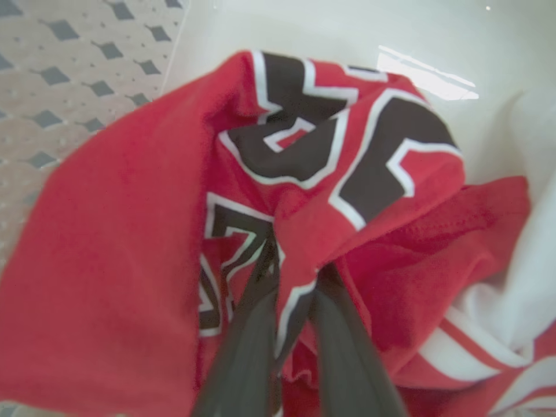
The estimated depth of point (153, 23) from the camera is 100 mm.
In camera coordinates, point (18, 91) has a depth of 74 mm.
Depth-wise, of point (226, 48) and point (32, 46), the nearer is point (32, 46).
